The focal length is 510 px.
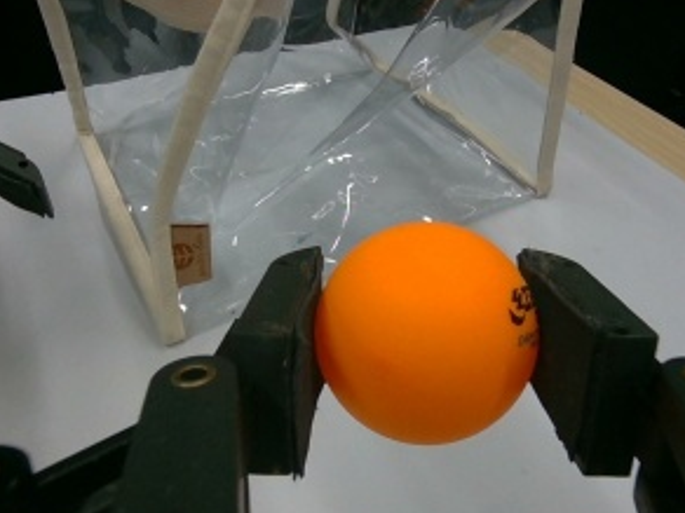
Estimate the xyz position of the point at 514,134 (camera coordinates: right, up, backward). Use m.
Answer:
(0.128, 0.091, -0.371)

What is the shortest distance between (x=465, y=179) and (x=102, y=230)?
0.755 ft

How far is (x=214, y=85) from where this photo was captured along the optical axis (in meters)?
0.199

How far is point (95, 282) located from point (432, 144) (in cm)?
23.9

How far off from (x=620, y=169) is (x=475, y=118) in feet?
0.368

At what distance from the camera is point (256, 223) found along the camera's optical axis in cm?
31.3

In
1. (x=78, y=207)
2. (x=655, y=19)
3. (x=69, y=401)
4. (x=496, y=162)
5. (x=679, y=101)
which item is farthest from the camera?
(x=679, y=101)

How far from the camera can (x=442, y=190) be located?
33.5 centimetres

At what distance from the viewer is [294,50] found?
451 millimetres

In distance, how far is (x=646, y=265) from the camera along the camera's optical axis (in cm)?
28.7

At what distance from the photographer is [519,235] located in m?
0.306

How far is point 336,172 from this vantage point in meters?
0.348

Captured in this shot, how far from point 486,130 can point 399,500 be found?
0.274 metres

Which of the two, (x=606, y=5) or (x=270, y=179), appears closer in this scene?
(x=270, y=179)

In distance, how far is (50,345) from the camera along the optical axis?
25.3cm

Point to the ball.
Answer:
[423, 331]

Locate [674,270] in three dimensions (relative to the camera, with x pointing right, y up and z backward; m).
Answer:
(0.195, -0.008, -0.284)

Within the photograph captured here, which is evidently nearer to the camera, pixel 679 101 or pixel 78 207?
pixel 78 207
